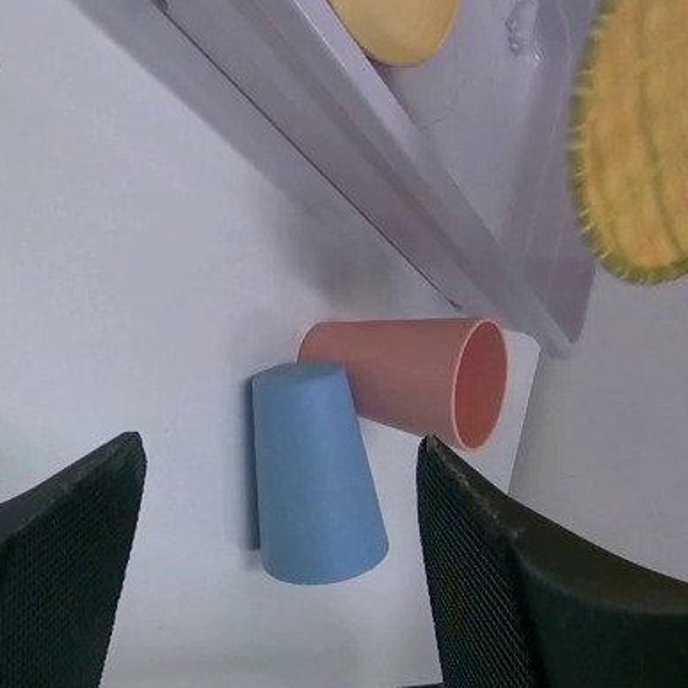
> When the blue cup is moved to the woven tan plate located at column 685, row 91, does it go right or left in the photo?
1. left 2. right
2
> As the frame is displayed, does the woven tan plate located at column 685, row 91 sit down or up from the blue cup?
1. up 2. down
1
